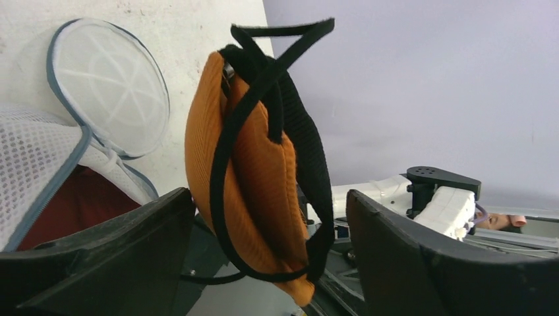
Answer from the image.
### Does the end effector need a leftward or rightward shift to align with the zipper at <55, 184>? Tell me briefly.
With respect to the fingers, the zipper at <55, 184> is located on the left.

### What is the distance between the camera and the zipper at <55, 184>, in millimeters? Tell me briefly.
The distance from the camera to the zipper at <55, 184> is 188 mm.

